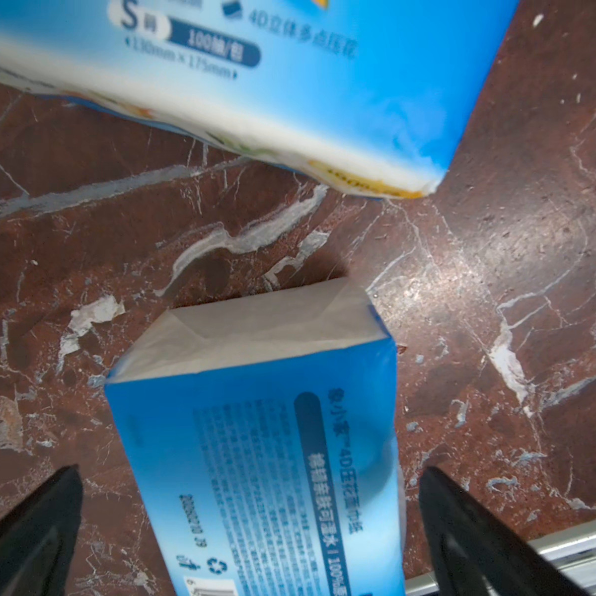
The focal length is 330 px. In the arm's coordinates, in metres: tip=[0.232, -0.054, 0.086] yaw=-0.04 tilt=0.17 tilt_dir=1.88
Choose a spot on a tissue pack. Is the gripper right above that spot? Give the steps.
Tissue pack: at (258, 437)
Where the gripper would land: (255, 466)
Error right in the picture ~ 0.001 m
Error up in the picture ~ 0.010 m
Picture right, in the arm's axes = (cos(yaw), sin(yaw)) = (cos(-0.04), sin(-0.04)) = (0.999, -0.040)
Picture up, in the arm's axes = (-sin(yaw), cos(yaw)) = (0.040, 0.999)
Move = error right * picture right + error up * picture up = 0.001 * (0.999, -0.040) + 0.010 * (0.040, 0.999) = (0.001, 0.010) m
New position = tip + move = (0.232, -0.054) + (0.001, 0.010) = (0.233, -0.044) m
Distance to move = sqrt(0.001**2 + 0.010**2) = 0.010 m
Lined up (within 0.02 m)? 0.010 < 0.02, so yes
